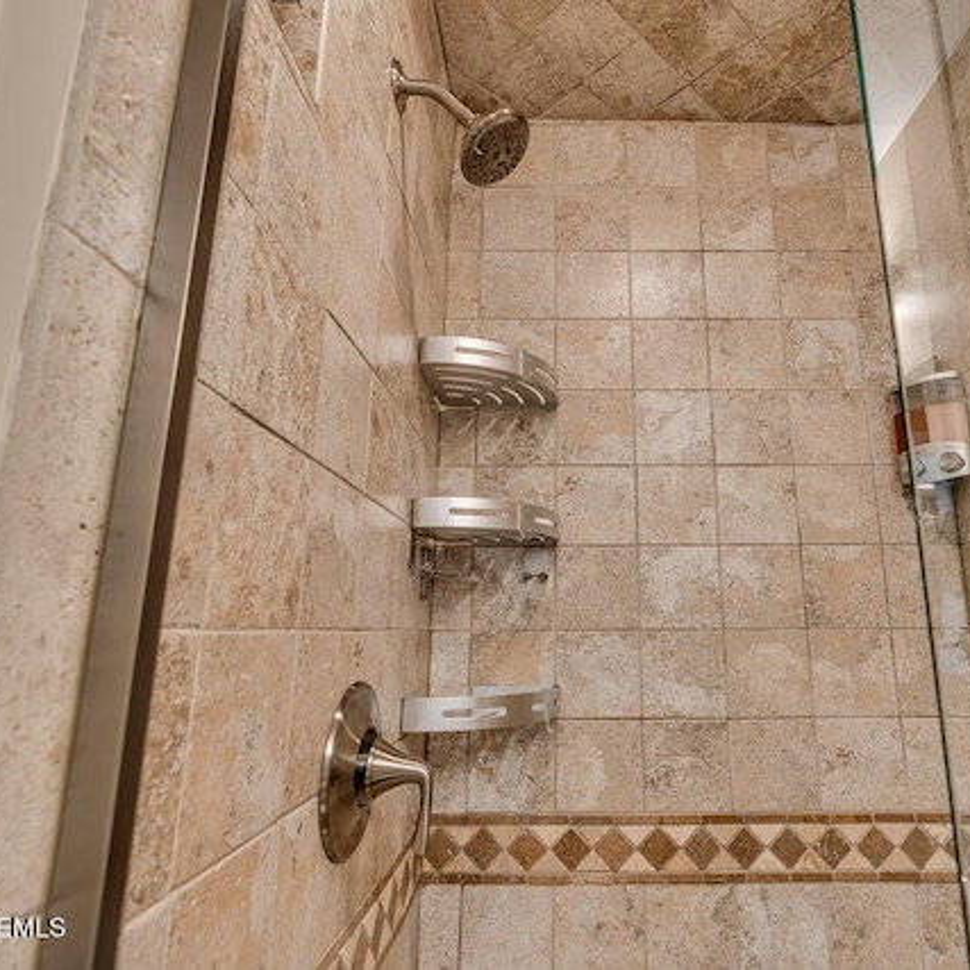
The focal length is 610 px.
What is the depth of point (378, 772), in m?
0.702
